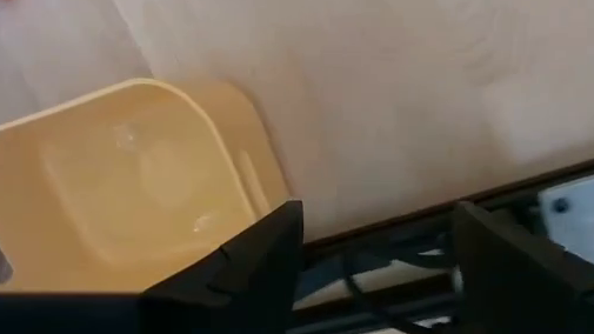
Relative to the gripper, how far over to the left or right is the yellow bin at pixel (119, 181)?
a: left 17.9 cm b: right 17.9 cm
a: left 17.9 cm
Along the approach vector, what's the offset from the TCP to the yellow bin?
a: 29.2 cm b: 16.0 cm
b: 16.0 cm
